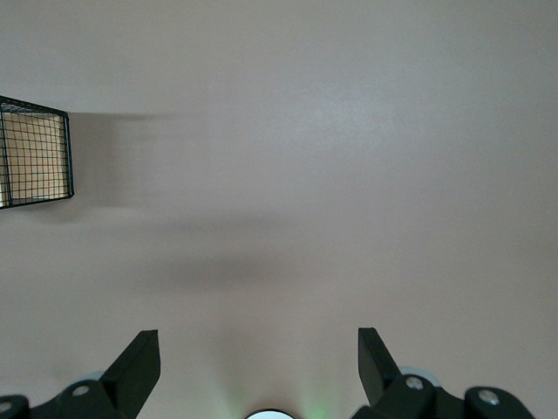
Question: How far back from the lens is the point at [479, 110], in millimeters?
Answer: 597 mm

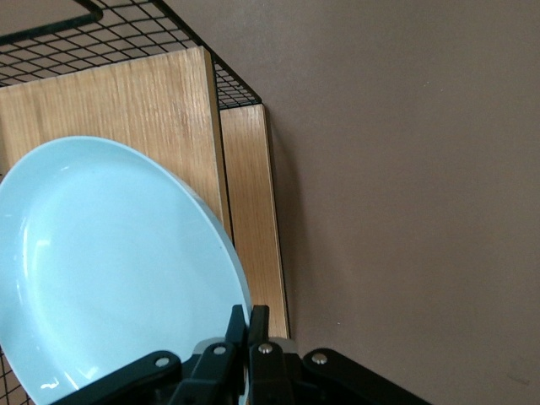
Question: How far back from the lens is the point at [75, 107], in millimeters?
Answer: 199 mm

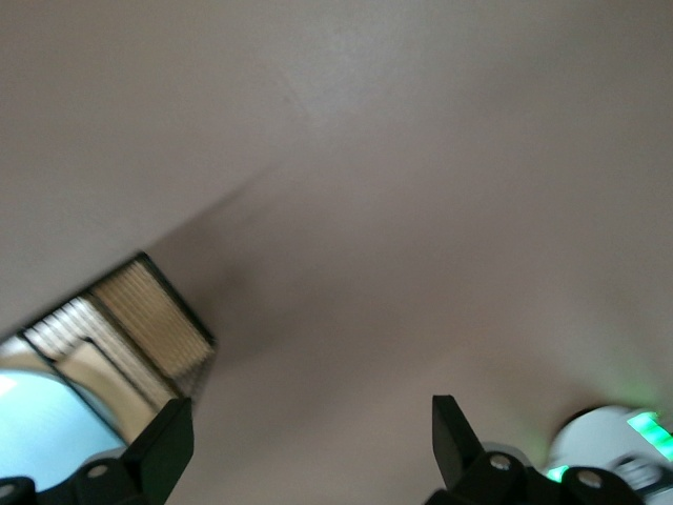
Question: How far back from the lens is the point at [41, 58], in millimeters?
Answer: 449 mm

